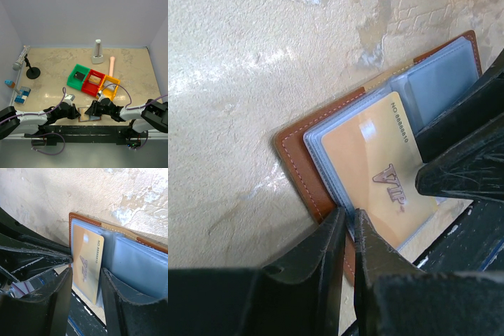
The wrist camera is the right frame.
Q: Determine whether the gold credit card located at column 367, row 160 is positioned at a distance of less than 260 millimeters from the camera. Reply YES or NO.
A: YES
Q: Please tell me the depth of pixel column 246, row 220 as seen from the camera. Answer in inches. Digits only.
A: 5.0
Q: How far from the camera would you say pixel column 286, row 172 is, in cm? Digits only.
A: 13.6
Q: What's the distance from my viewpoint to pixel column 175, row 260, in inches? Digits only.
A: 4.5
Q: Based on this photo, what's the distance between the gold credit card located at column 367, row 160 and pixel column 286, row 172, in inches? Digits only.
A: 1.6
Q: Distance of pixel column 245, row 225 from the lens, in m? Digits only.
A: 0.128
